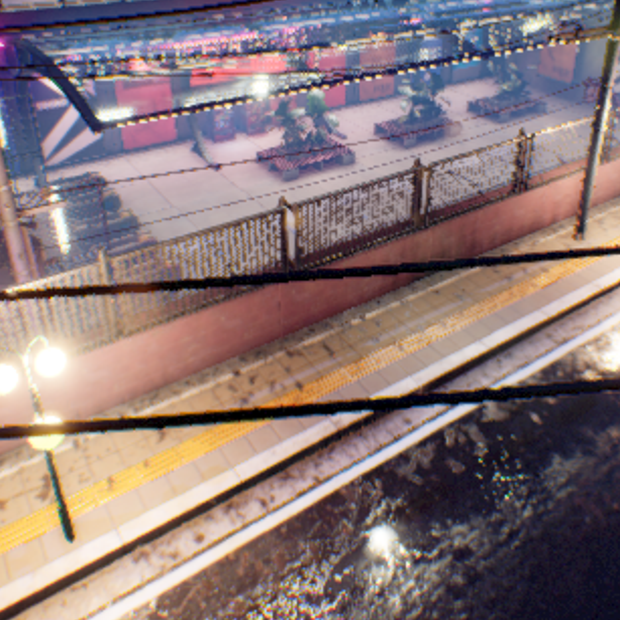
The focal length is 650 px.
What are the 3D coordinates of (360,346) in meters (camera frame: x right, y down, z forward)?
(0.80, 0.47, 10.07)

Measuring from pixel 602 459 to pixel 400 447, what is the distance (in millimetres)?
2566

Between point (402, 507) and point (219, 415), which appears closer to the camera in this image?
point (219, 415)

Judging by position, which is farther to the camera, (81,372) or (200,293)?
(200,293)

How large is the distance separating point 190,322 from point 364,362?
256 cm

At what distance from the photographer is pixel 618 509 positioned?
7905 millimetres

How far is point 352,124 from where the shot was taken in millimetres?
34602

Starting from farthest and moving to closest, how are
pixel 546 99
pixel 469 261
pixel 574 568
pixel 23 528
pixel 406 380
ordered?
pixel 546 99 → pixel 406 380 → pixel 23 528 → pixel 574 568 → pixel 469 261

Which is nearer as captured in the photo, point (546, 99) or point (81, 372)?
point (81, 372)

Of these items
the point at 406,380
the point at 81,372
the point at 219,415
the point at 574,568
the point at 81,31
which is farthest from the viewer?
the point at 81,31

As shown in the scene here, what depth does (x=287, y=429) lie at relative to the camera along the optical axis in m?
8.83

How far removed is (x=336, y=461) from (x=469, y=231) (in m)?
5.01

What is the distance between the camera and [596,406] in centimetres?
918

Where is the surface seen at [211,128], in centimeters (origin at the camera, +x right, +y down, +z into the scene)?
(-502, -941, 3244)

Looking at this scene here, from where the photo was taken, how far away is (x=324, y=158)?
2928 cm

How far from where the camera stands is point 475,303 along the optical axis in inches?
426

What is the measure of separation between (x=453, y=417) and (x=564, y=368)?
2063 mm

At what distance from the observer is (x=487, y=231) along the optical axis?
38.6ft

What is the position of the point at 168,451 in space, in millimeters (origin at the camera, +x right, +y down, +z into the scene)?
(-1690, 1628, 8618)

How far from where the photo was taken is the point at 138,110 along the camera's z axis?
1198 inches

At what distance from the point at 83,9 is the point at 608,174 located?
77.6ft

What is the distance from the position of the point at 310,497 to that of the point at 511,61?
3978cm

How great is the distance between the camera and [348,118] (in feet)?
116
